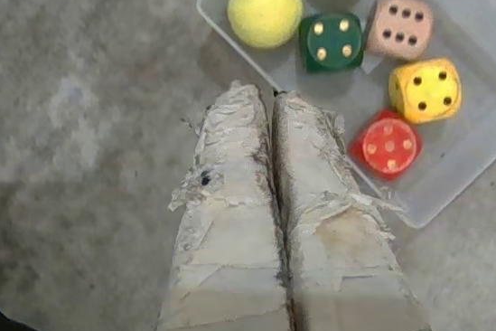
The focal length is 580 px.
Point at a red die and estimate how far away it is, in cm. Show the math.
Location: (387, 144)
Edges: (368, 170), (406, 122)
Size in the image = √((406 − 368)² + (170 − 122)²) = 61 px
Physical size ≈ 5.2 cm
Distance from the camera = focal length × physical size ÷ size in the image = 580 × 5.2 ÷ 61 = 49.4 cm
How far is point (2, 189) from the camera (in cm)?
56.9
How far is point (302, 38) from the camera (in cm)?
50.6
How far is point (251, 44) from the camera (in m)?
0.502
